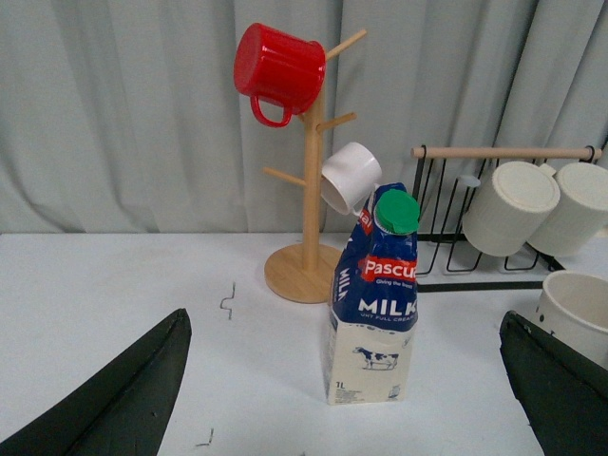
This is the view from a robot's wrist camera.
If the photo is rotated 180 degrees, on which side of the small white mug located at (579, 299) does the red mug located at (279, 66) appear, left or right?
Right.
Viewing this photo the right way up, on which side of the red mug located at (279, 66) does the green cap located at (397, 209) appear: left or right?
Right.
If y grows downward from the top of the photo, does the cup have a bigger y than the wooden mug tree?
No.
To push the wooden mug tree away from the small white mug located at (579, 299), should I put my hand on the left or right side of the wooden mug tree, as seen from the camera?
Right.
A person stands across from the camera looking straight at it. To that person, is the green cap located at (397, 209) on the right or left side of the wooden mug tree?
Left.
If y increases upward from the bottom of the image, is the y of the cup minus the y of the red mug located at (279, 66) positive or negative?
Negative.
